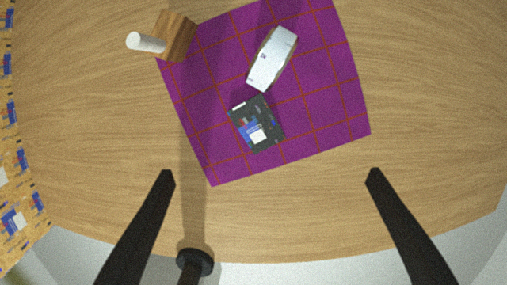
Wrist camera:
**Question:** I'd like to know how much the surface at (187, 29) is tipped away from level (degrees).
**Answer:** 90

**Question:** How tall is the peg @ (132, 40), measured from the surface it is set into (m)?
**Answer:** 0.063

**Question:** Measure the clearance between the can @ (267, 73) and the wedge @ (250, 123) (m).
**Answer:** 0.012

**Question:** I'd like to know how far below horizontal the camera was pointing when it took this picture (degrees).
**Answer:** 72

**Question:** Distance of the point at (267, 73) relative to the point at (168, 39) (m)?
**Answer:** 0.136

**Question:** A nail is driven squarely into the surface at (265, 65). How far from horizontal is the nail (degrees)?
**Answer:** 72

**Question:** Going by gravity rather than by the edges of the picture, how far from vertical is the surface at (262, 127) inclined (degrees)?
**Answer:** 80

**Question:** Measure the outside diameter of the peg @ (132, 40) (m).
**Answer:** 0.019

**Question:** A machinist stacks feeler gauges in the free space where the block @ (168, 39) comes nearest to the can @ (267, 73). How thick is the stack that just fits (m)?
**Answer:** 0.102

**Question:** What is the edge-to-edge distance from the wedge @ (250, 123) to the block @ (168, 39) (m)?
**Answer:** 0.105

